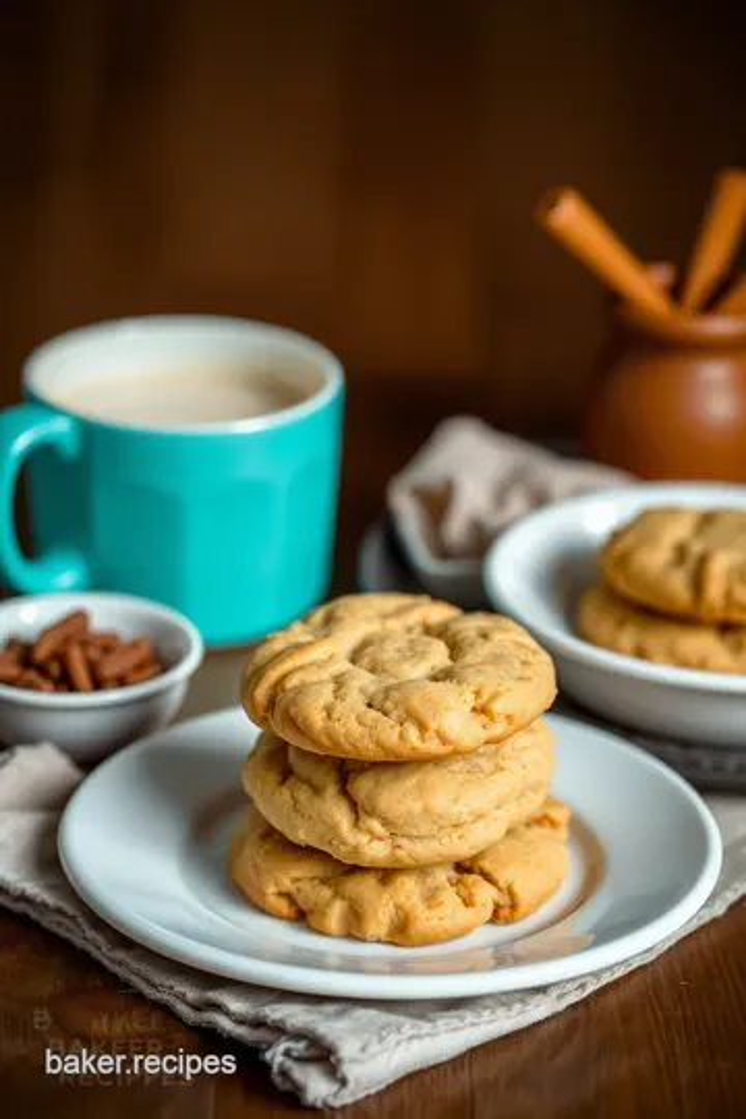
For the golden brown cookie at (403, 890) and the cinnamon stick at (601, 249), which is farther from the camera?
The cinnamon stick.
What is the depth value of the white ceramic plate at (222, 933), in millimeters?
703mm.
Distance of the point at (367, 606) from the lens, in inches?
29.9in.
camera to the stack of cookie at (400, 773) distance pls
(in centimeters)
69.8cm.
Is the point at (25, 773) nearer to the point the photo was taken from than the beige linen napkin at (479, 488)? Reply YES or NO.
YES.
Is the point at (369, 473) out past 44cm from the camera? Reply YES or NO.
YES.
